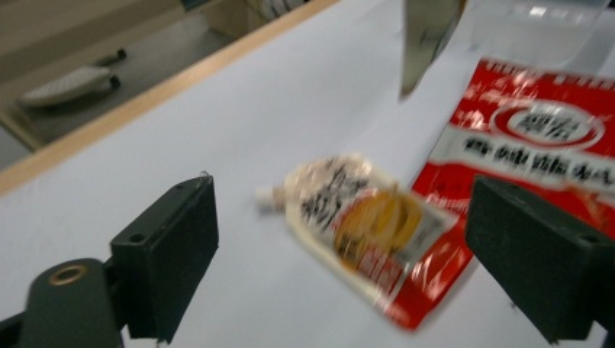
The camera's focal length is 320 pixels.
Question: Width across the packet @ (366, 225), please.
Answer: That'd be about 0.091 meters.

